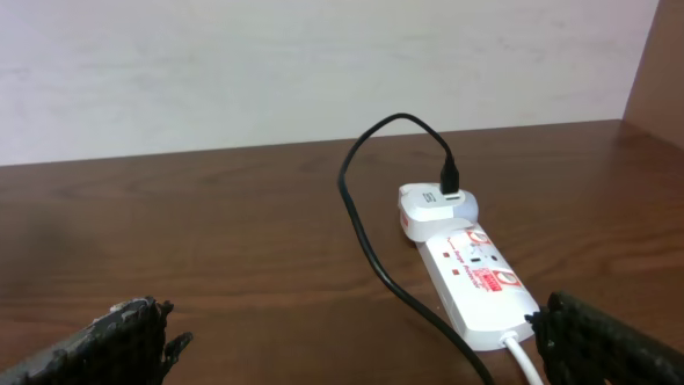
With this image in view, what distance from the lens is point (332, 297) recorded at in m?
0.322

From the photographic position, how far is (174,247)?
0.395m

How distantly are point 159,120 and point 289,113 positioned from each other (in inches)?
7.77

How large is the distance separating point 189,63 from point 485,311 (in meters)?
0.500

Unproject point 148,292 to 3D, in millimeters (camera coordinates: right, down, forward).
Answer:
(-175, 91, 340)

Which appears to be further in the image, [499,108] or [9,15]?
[499,108]

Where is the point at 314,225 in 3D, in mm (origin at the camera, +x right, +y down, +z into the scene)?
(-30, 36, 415)

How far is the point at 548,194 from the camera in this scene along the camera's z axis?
0.445 metres

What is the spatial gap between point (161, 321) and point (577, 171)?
0.536 m

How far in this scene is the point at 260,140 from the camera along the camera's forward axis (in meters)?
0.610

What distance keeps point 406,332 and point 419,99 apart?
16.33 inches

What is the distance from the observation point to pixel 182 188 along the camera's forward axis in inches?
20.03

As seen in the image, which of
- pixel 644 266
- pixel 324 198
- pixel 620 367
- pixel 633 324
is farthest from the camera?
pixel 324 198

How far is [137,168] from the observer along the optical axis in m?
0.567

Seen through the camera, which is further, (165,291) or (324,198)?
(324,198)

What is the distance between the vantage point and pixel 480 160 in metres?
0.528

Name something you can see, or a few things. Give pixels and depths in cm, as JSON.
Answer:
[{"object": "socket", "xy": [474, 284], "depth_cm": 28.9}, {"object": "white adapter", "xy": [435, 209], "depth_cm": 33.8}]

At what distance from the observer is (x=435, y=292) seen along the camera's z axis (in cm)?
31.9
